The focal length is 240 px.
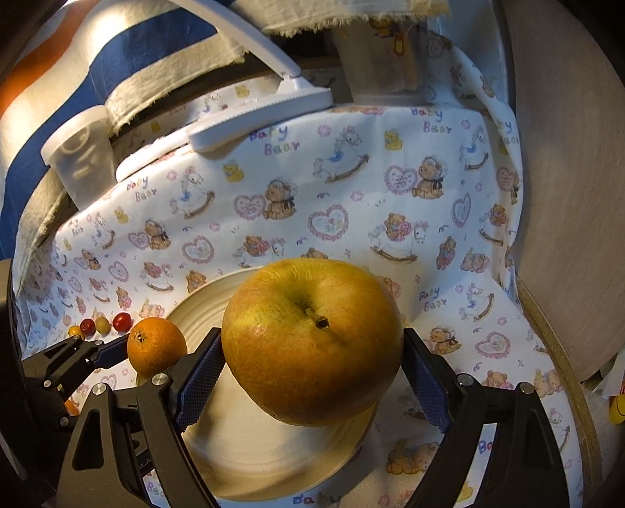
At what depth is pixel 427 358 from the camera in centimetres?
8.1

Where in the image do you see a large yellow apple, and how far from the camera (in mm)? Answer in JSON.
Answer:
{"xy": [313, 340], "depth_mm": 75}

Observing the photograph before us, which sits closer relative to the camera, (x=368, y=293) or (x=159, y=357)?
(x=368, y=293)

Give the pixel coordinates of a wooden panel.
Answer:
[566,195]

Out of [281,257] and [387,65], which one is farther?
[281,257]

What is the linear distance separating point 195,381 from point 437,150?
0.223 m

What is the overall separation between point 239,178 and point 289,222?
0.059 m

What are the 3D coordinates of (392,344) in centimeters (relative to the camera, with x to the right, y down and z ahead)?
(3.0, 3.1, 8.4)

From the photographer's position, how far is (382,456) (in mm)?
110

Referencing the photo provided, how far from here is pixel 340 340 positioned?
0.076m

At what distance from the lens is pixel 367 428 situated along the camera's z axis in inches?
4.12

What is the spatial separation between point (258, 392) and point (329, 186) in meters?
0.164

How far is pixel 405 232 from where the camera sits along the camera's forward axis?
19.7 cm

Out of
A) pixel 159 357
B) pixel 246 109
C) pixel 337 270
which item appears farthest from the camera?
pixel 246 109

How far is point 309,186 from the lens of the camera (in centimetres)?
19.1

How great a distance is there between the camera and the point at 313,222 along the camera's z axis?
0.212 metres

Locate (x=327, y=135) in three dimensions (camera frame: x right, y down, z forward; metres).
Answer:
(0.011, -0.098, 0.164)

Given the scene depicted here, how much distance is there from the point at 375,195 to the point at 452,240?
0.279 ft

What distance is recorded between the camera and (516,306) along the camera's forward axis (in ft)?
0.573
